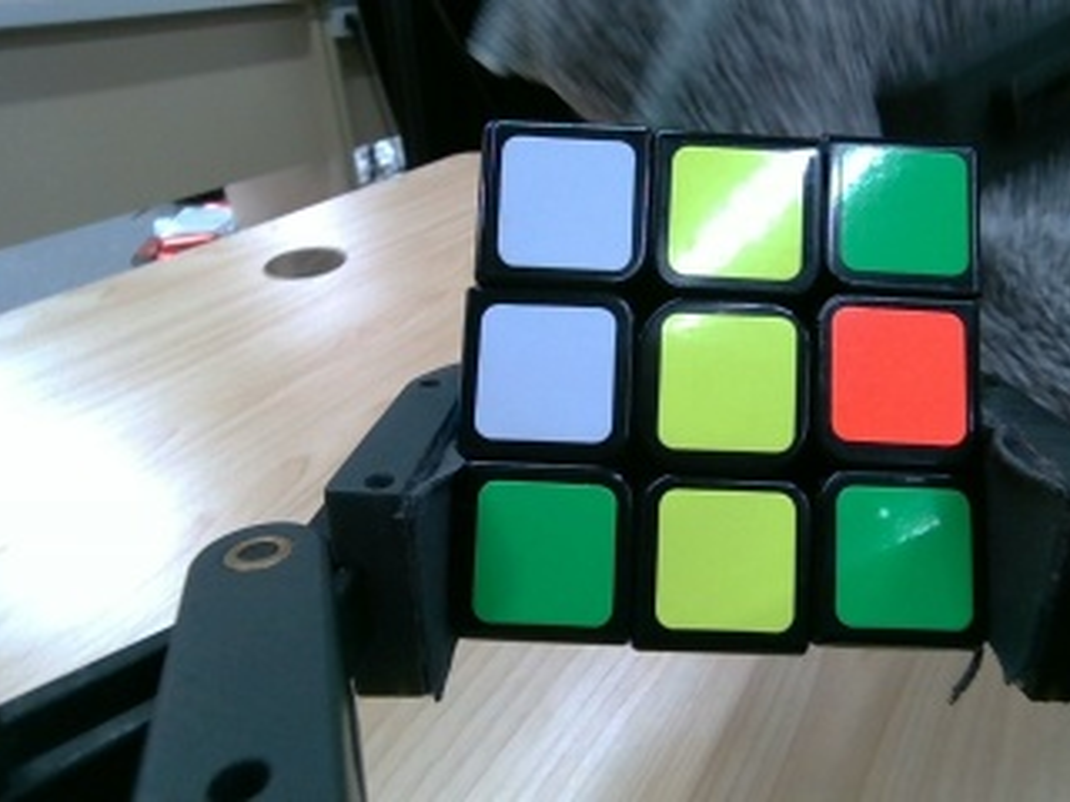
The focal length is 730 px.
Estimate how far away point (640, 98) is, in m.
0.127
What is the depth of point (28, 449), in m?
0.297
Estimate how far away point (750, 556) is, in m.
0.082
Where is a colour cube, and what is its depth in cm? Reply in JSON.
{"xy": [720, 416], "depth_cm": 8.4}
